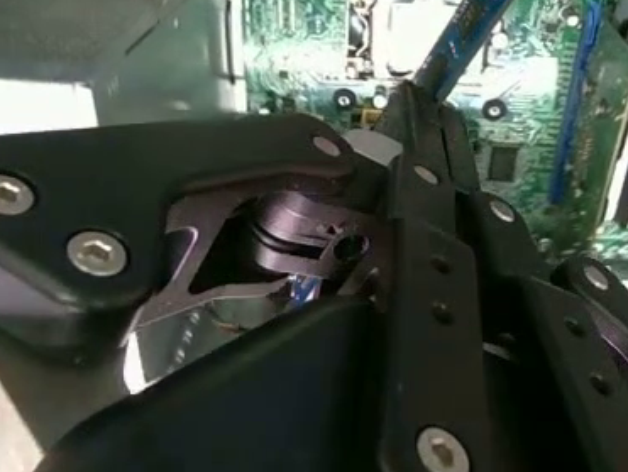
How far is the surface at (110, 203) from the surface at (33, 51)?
~15.1 centimetres
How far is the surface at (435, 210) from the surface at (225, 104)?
~23.9 centimetres
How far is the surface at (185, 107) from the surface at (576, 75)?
~17.8 centimetres
